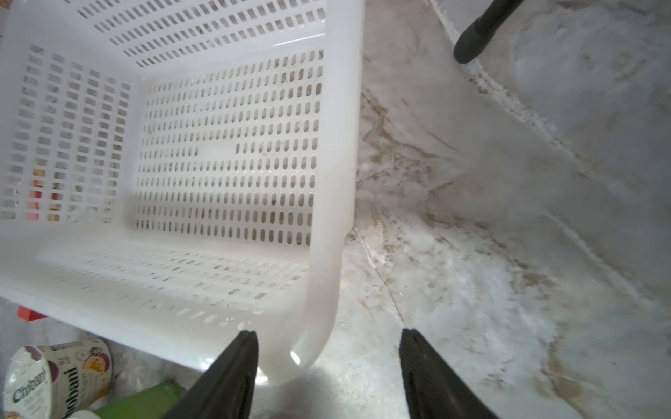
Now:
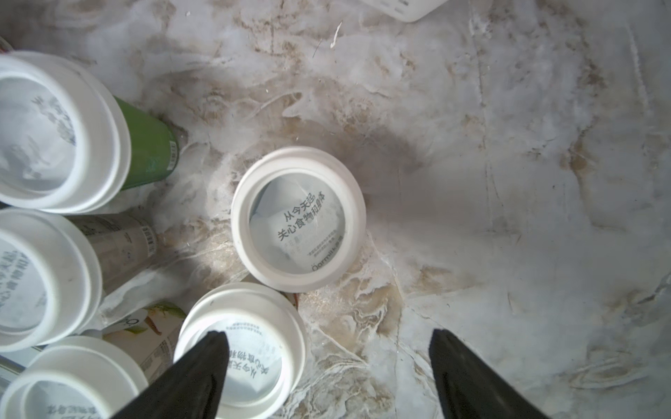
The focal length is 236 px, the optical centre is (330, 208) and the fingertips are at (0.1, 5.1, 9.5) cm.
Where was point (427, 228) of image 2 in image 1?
out of view
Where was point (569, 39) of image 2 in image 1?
[479, 246]
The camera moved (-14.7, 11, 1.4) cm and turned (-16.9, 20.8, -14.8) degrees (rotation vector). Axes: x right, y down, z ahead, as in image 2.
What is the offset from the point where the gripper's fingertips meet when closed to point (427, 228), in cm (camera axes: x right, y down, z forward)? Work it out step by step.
In image 1: out of view, so can't triangulate
Estimated depth ≈ 19.6 cm
Right of the camera ≈ 8.1 cm
Down from the camera ≈ 1.5 cm
Offset = (right, down, depth) − fingertips = (8.1, 1.5, 19.6) − (0.1, 5.1, 9.5) = (8.0, -3.6, 10.1) cm
Between the fingers? no
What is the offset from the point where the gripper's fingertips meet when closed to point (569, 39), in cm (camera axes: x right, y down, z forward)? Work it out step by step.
In image 1: (479, 246)
Lens distortion: small
With the camera's turn undone = (479, 246) rotated by (16.9, -20.8, 14.8) degrees = (373, 197)
Shift in x = 373 − 569 = -196 px
Pixels from centre = 373 − 330 = 43 px
Depth = (focal length × move right − pixels from centre × move ahead) ÷ shift = (236 × (-14.7) − 43 × 1.4) ÷ (-196) = (-3469.2 − 60.2) ÷ (-196) = -3529.4 ÷ (-196) = 18.0 cm
Right of the camera ≈ 18.4 cm
Down from the camera ≈ -12.1 cm
Offset = (right, down, depth) − fingertips = (18.4, -12.1, 18.0) − (0.1, 5.1, 9.5) = (18.3, -17.2, 8.5) cm
Between the fingers? no
